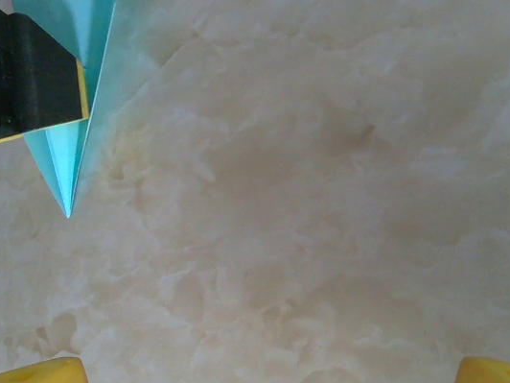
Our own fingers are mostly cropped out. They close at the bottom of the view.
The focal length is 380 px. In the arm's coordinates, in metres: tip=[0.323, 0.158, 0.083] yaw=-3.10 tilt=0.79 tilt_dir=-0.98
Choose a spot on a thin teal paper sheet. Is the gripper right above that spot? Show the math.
Thin teal paper sheet: pixel (79, 23)
Spot straight below the gripper: (353, 350)
Offset right in the picture ≈ -0.172 m
Offset up in the picture ≈ 0.210 m
Picture right, in the arm's axes = (cos(yaw), sin(yaw)) = (cos(-3.10), sin(-3.10)) = (-0.999, -0.042)
Picture up, in the arm's axes = (-sin(yaw), cos(yaw)) = (0.042, -0.999)
Move = offset right × picture right + offset up × picture up = -0.172 × (-0.999, -0.042) + 0.210 × (0.042, -0.999) = (0.181, -0.203) m
Target = tip + move = (0.323, 0.158) + (0.181, -0.203) = (0.504, -0.045) m
Distance to move = √(0.181² + (-0.203)²) = 0.272 m
Lined up (within 0.02 m)? 0.272 ≥ 0.02, so no
